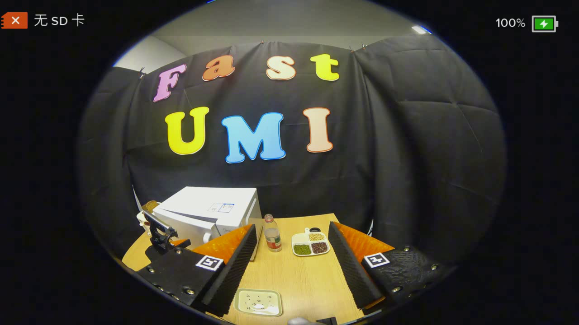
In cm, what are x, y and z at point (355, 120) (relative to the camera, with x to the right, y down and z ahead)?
(39.0, -30.4, 77.0)

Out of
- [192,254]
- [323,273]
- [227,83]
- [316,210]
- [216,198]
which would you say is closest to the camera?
[192,254]

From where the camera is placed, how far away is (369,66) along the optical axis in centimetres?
59.0

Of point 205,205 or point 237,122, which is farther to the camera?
point 237,122

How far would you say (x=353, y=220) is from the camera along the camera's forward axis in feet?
2.98

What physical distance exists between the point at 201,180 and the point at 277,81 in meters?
0.80

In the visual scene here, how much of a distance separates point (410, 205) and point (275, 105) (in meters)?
0.94

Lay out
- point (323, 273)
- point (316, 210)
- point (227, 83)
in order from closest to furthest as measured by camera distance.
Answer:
point (323, 273), point (227, 83), point (316, 210)

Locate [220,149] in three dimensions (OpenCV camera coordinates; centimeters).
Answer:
(-39.0, -10.0, 74.4)

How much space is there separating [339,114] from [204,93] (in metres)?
0.82

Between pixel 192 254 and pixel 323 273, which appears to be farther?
pixel 323 273

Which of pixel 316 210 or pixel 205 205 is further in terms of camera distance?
pixel 316 210

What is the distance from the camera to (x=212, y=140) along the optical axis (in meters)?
0.72

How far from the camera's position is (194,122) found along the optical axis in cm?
66.9

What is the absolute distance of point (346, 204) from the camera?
2.925 ft

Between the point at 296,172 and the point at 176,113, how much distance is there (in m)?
0.86

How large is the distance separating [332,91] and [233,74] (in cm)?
60.8

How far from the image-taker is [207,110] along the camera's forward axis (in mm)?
671

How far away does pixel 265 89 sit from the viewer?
2.305 ft

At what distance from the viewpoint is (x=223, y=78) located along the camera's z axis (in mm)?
638

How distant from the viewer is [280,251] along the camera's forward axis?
50.5cm

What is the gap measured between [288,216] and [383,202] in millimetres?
587

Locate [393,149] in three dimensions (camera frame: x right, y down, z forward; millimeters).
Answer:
(521, -90, 592)
